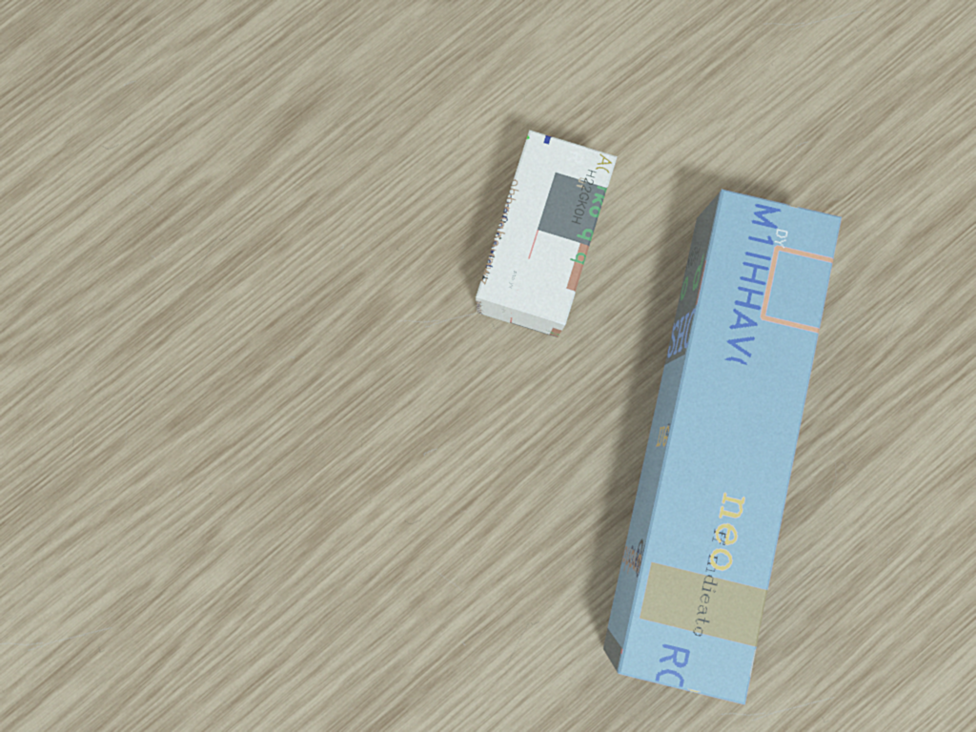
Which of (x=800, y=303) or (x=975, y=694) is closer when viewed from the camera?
(x=800, y=303)

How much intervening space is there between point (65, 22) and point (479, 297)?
21.5cm

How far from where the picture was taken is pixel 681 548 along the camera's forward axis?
0.29 m

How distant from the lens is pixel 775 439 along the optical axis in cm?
29.4

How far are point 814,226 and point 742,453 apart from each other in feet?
0.28

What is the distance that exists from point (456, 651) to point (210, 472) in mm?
119

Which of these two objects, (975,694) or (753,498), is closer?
(753,498)

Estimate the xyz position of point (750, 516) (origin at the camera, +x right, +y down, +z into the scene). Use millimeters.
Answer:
(91, 52, 292)

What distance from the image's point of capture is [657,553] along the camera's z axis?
0.29 m

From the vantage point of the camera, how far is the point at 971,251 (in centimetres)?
34.1

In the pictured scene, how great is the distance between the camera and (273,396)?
335 mm

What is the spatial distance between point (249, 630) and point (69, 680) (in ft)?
0.23

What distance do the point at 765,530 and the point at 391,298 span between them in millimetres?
166

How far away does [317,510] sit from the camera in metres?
0.33

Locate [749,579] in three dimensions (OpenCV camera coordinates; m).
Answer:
(0.090, 0.073, 0.289)

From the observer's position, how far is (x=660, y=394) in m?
0.33

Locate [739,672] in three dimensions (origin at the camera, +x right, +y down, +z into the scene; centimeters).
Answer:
(8.5, 10.4, 28.6)

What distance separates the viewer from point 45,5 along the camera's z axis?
0.35 metres

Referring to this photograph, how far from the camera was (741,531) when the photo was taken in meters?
0.29
